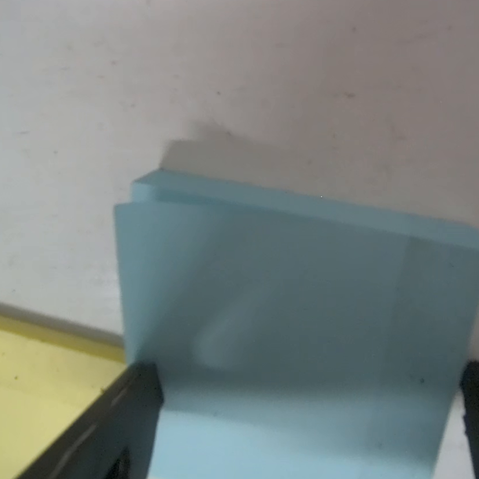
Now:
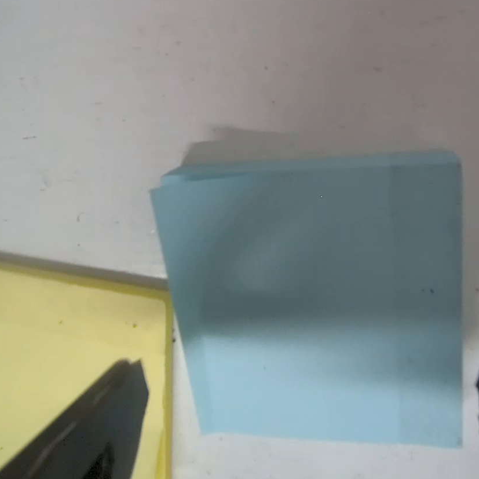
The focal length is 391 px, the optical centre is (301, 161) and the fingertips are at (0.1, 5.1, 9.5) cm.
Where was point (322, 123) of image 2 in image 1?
[287, 156]
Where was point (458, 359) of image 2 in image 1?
[438, 439]
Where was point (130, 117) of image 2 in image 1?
[60, 147]
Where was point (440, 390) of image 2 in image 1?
[413, 467]
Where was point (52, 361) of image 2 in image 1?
out of view
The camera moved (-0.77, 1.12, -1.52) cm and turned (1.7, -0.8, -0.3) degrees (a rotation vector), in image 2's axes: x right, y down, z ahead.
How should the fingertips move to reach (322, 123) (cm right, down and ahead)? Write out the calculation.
Same point in image 1: (287, 156)
Lens distortion: small
Corrected for the turn = (287, 156) rotated by (-1.7, 0.8, 0.3) degrees = (292, 168)
Parallax in y = 168 - 123 = 45 px
Pixels from centre = 168 - 161 = 7 px
Depth = (focal length · move down - pixels from centre · move ahead) / parallax = (391 · 1.12 - 7 · (-1.52)) / 45 = (437.92 - (-10.64)) / 45 = 448.56 / 45 = 10.0 cm
Right of the camera = (x - centre x) · depth / focal length = (322 - 301) · 10.0 / 391 = 0.5 cm
Down from the camera = (y - centre y) · depth / focal length = (123 - 161) · 10.0 / 391 = -1.0 cm
Offset = (right, down, depth) - fingertips = (0.5, -1.0, 10.0) - (0.1, 5.1, 9.5) = (0.4, -6.1, 0.5) cm
Between the fingers? no
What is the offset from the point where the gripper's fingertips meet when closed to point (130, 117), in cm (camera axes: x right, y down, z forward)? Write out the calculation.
Same point in image 1: (60, 147)
Lens distortion: small
Corrected for the turn = (60, 147) rotated by (-1.7, 0.8, 0.3) degrees = (68, 157)
Parallax in x = 68 - 130 = -62 px
Pixels from centre = 68 - 301 = -233 px
Depth = (focal length · move right - pixels from centre · move ahead) / parallax = (391 · (-0.77) - (-233) · (-1.52)) / (-62) = (-301.07 - 354.16) / (-62) = -655.23 / (-62) = 10.6 cm
Right of the camera = (x - centre x) · depth / focal length = (130 - 301) · 10.6 / 391 = -4.6 cm
Down from the camera = (y - centre y) · depth / focal length = (117 - 161) · 10.6 / 391 = -1.2 cm
Offset = (right, down, depth) - fingertips = (-4.6, -1.2, 10.6) - (0.1, 5.1, 9.5) = (-4.7, -6.3, 1.1) cm
Between the fingers? no
